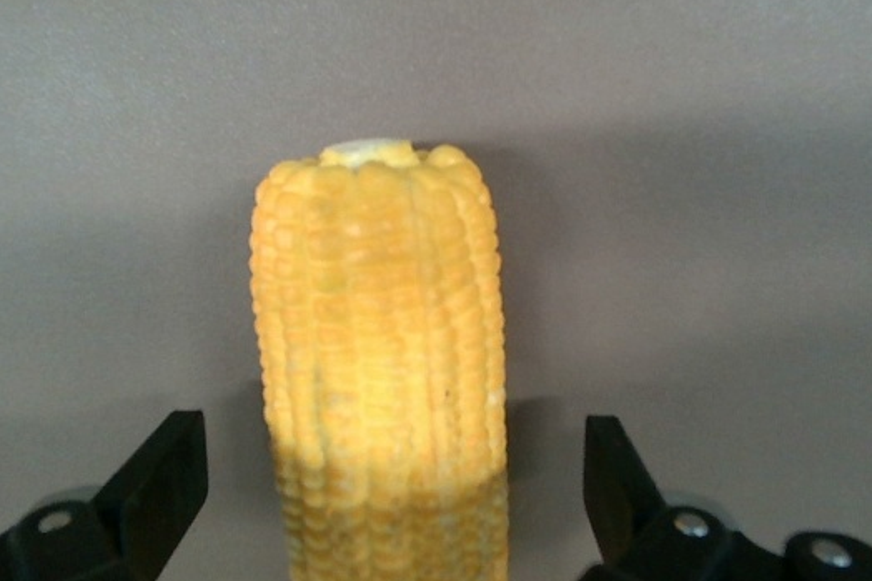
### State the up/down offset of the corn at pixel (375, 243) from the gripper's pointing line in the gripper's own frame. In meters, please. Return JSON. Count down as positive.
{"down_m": -0.056}

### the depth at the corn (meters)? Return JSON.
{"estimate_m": 0.117}

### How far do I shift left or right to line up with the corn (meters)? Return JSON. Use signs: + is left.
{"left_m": 0.002}

